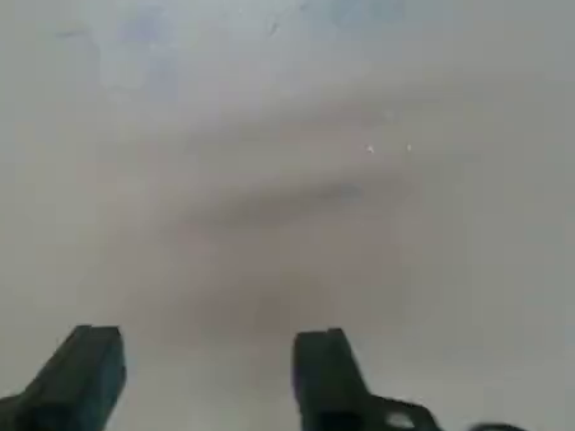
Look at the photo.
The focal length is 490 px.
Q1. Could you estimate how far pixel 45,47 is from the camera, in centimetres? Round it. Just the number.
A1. 46

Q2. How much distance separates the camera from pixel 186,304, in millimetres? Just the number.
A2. 570

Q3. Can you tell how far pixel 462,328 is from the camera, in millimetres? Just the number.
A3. 606

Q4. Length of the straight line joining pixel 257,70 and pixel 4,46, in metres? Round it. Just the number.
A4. 0.26

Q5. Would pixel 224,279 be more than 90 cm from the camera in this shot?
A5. no

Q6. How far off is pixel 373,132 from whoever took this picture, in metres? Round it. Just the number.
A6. 0.52

